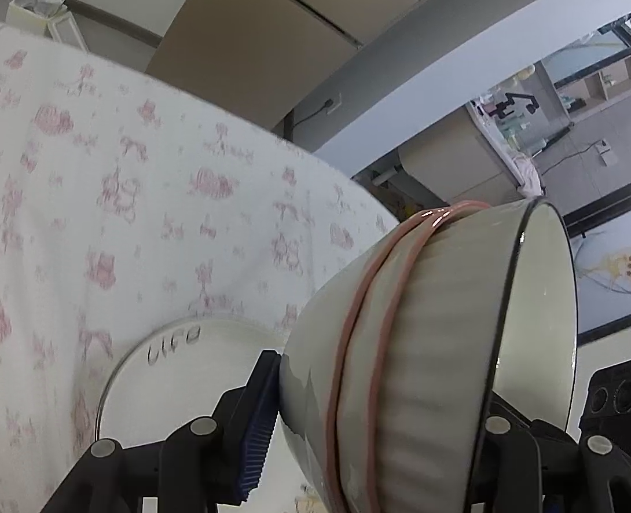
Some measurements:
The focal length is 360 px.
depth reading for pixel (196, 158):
38.0 cm
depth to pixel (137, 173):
32.0 cm
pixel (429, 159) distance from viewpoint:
148.2 cm
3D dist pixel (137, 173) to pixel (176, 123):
9.5 cm
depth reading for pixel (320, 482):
7.6 cm
